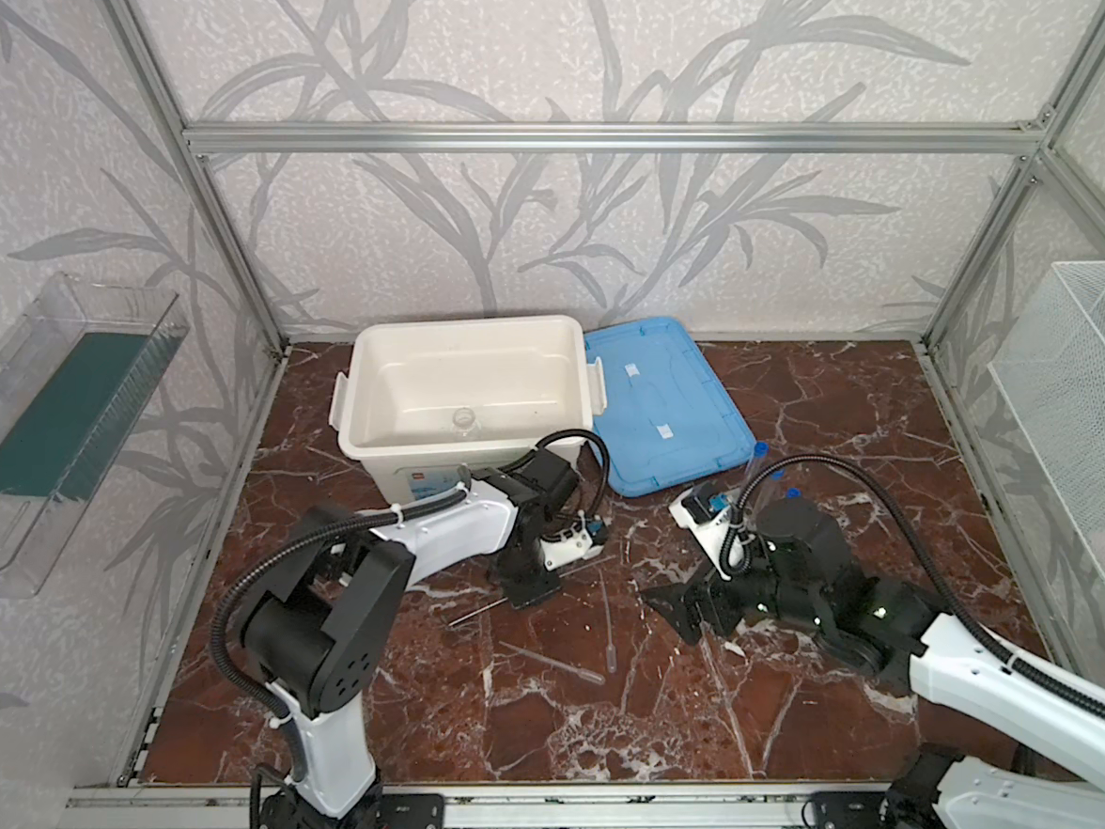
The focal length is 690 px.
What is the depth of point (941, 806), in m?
0.627
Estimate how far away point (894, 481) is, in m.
1.054
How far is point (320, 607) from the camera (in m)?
0.508
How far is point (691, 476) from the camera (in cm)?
104.6
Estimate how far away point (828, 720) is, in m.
0.830
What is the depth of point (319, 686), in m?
0.476
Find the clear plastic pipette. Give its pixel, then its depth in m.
(611, 658), 0.874 m
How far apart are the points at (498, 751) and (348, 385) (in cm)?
50.7
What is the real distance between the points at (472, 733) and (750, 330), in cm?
83.1
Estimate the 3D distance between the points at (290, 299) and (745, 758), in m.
0.999
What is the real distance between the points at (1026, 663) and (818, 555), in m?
0.159
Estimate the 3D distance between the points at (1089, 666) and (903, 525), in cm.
56.1
